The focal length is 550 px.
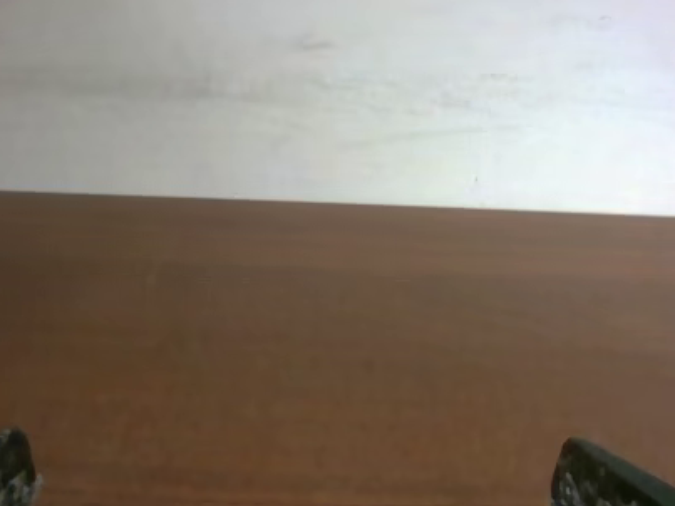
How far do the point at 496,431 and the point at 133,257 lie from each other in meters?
0.345

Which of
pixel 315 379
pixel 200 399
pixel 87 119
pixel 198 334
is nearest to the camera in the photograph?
pixel 200 399

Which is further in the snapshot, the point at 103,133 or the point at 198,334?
the point at 103,133

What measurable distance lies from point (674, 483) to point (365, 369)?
0.185 metres

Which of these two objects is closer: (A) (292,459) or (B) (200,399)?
(A) (292,459)

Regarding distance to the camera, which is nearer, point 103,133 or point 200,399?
point 200,399

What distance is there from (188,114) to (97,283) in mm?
223

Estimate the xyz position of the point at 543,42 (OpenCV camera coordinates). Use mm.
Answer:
(200, -205, 547)

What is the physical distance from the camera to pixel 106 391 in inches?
13.28

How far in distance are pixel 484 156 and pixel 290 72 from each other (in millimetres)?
226

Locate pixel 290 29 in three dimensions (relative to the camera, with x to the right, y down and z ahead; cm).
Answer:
(-4.7, -22.2, 54.3)

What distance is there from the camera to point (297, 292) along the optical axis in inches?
17.93

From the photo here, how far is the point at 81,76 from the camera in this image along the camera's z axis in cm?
56.4

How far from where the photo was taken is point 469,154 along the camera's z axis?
1.973 feet

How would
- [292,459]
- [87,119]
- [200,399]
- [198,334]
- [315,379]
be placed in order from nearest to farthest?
[292,459] → [200,399] → [315,379] → [198,334] → [87,119]

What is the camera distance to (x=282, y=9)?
21.03 inches

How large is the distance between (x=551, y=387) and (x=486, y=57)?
1.115 ft

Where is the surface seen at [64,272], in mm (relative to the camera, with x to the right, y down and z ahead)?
(-241, 17, 464)

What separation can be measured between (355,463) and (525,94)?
0.428 metres

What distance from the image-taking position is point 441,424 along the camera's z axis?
1.085 ft

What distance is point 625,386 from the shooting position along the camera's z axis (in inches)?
14.65

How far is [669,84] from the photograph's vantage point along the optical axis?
0.564m

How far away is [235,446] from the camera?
30.6cm
